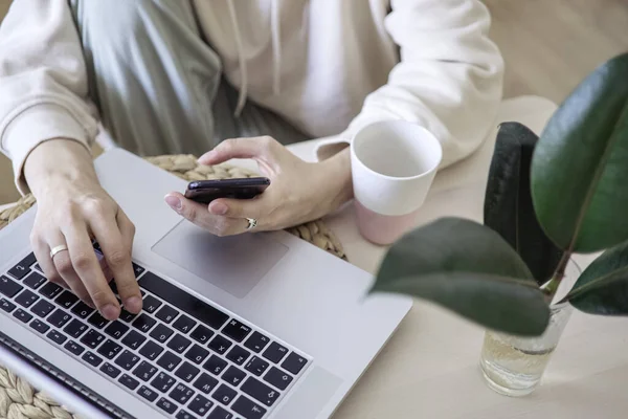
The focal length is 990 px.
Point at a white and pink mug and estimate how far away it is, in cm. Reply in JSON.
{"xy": [391, 177], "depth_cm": 90.6}
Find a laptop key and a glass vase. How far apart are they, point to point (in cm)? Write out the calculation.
Laptop key: at (183, 301), depth ≈ 88.8 cm
Glass vase: at (525, 352), depth ≈ 81.8 cm
Offset across the image ≈ 29.4 cm
Depth offset = 88.8 − 81.8 = 7.0 cm
Distance = √(offset across the image² + depth offset²) = √(29.4² + 7.0²) = 30.2 cm
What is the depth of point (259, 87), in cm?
124.8
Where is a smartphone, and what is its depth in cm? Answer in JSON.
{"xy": [226, 189], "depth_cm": 87.9}
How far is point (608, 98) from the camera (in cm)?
65.0
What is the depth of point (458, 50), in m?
1.06
